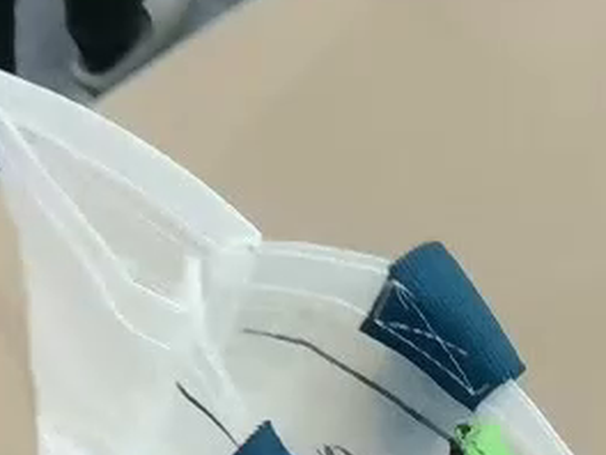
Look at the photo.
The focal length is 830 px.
> What depth would a depth sensor at the camera report for pixel 471,67? Tell me briefly.
Maybe 539 mm.
> Can you tell how far pixel 460,47 is from the camera? Tell me briefly.
Roughly 543 mm.
> What distance is pixel 196,120 from the camera at? Tell me briefly.
I'd say 484 mm.
> How far does the camera sit from pixel 313,95? Tell me briefly.
Approximately 506 mm.
> From the camera, how far is pixel 5,228? Tell me briefly.
Close to 441 mm.
> depth from camera for pixel 265,143
Tell me briefly.
It's about 487 mm away.
> Where along the depth axis is pixel 281,93, counting from the camera? Tell me briefly.
502 mm.
